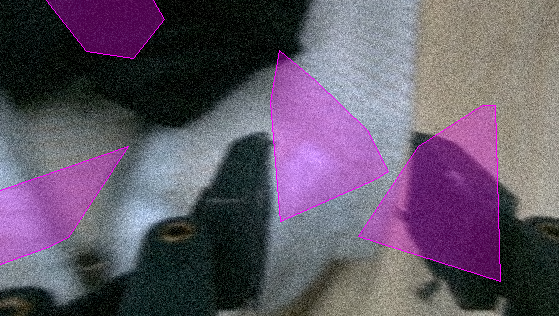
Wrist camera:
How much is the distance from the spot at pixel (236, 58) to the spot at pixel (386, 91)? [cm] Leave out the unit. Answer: 5.6
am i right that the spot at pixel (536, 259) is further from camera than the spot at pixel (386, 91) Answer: no
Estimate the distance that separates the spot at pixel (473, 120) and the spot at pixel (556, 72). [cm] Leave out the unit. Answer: 4.7
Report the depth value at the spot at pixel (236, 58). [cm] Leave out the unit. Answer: 14.3
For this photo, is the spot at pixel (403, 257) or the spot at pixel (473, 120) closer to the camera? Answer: spot at pixel (403, 257)
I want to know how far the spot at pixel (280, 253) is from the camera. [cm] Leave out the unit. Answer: 11.8
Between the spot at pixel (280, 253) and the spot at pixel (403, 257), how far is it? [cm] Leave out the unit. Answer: 3.8
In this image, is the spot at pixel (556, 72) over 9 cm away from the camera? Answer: yes
